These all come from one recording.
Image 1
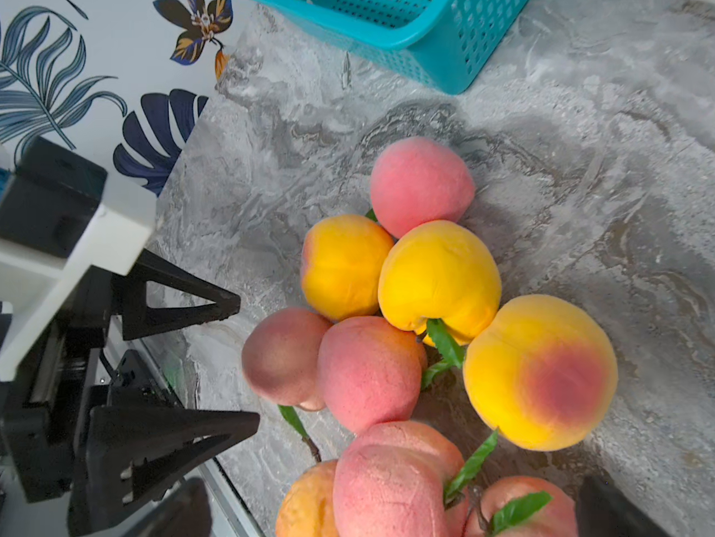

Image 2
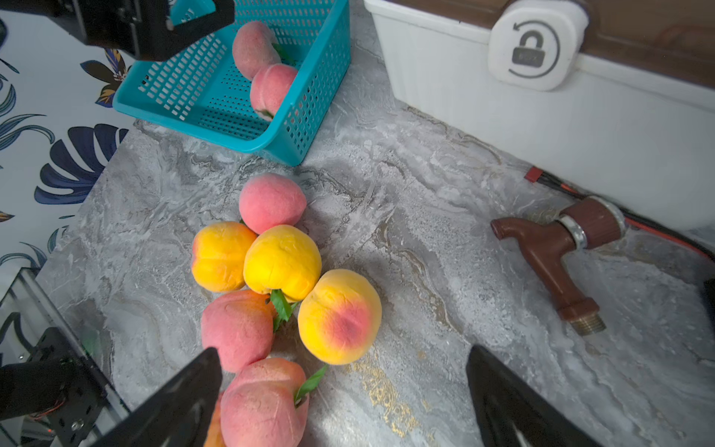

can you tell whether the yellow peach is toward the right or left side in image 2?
Left.
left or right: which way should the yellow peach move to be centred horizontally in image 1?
Left.
